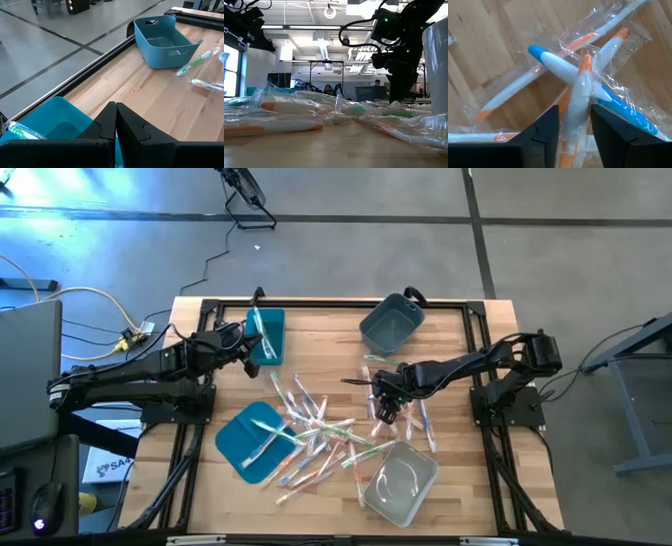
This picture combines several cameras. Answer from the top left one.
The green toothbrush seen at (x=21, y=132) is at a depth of 233mm.
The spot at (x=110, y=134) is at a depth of 62mm.
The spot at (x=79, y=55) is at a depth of 2160mm.
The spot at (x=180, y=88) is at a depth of 394mm.
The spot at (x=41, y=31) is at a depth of 2827mm.
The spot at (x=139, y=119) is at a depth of 77mm.
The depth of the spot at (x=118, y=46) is 516mm.
